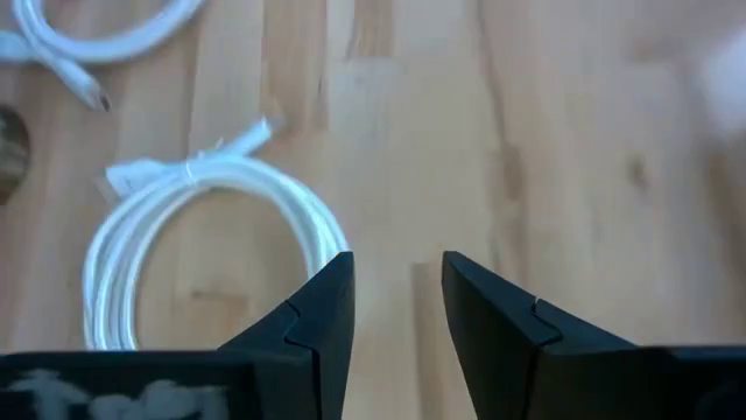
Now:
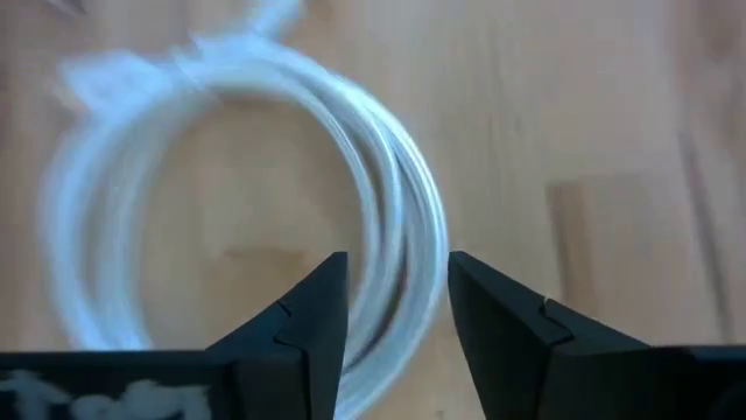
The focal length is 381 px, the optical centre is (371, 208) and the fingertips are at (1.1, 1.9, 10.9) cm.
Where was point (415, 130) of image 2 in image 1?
[335, 214]
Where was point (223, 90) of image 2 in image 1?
[211, 184]
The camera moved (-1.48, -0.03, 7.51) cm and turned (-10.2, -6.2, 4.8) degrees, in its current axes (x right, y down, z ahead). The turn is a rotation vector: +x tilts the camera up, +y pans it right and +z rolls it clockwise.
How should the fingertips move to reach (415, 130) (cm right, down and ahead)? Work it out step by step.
Match in image 1: (335, 214)
Lens distortion: small
With the camera's turn undone = (335, 214) rotated by (10.2, 6.2, -4.8) degrees = (374, 147)
Parallax in x = 374 - 415 = -41 px
Pixels from centre = 374 - 371 = 3 px
Depth = (focal length * move right - pixels from centre * move ahead) / parallax = (381 * (-1.48) - 3 * 7.51) / (-41) = (-563.88 - 22.53) / (-41) = -586.41 / (-41) = 14.3 cm
Right of the camera = (x - centre x) * depth / focal length = (415 - 371) * 14.3 / 381 = 1.7 cm
Down from the camera = (y - centre y) * depth / focal length = (130 - 208) * 14.3 / 381 = -2.9 cm
Offset = (right, down, depth) - fingertips = (1.7, -2.9, 14.3) - (1.1, 1.9, 10.9) = (0.6, -4.8, 3.4) cm
Between the fingers? no
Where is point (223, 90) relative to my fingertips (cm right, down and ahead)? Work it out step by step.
Match in image 1: (211, 184)
Lens distortion: small
With the camera's turn undone = (211, 184) rotated by (10.2, 6.2, -4.8) degrees = (250, 128)
Parallax in y = 128 - 90 = 38 px
Pixels from centre = 128 - 208 = -80 px
Depth = (focal length * move down - pixels from centre * move ahead) / parallax = (381 * (-0.03) - (-80) * 7.51) / 38 = (-11.43 - (-600.8)) / 38 = 589.37 / 38 = 15.5 cm
Right of the camera = (x - centre x) * depth / focal length = (223 - 371) * 15.5 / 381 = -6.0 cm
Down from the camera = (y - centre y) * depth / focal length = (90 - 208) * 15.5 / 381 = -4.8 cm
Offset = (right, down, depth) - fingertips = (-6.0, -4.8, 15.5) - (1.1, 1.9, 10.9) = (-7.1, -6.7, 4.6) cm
Between the fingers? no
